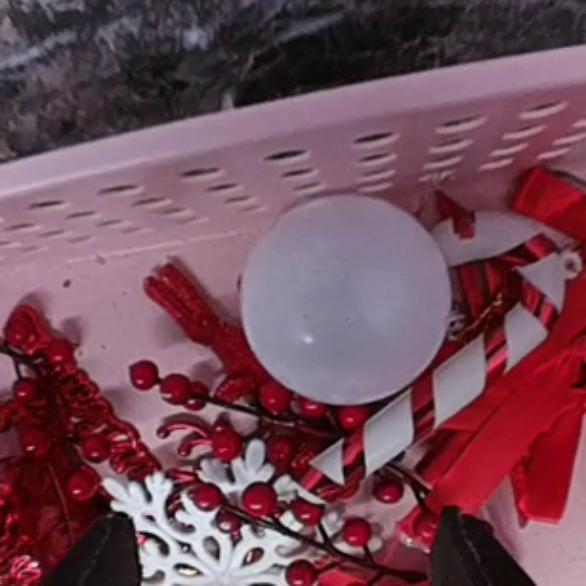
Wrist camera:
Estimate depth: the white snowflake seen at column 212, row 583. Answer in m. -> I'd estimate 0.163 m.
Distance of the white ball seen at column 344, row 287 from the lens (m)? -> Looks like 0.134 m.
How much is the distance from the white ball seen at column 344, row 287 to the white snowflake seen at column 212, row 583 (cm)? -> My estimate is 9.8 cm.
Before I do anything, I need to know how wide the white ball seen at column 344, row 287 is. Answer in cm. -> Probably around 4.5 cm.
